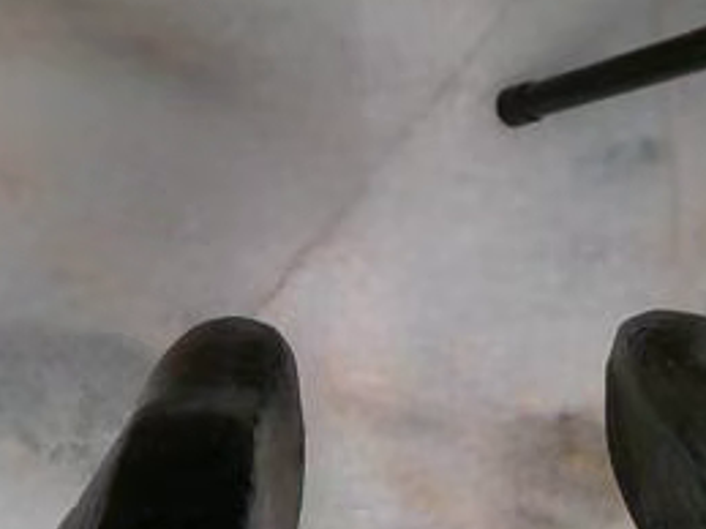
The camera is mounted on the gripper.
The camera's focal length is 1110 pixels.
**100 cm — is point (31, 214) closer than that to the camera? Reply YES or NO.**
YES.

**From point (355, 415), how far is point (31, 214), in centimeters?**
Approximately 22.6 cm.

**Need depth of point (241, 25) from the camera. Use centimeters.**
Approximately 66.7 cm.

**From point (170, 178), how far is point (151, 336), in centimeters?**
Approximately 9.4 cm.

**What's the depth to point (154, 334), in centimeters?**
Approximately 65.2 cm.

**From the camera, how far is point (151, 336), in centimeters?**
Approximately 65.2 cm.

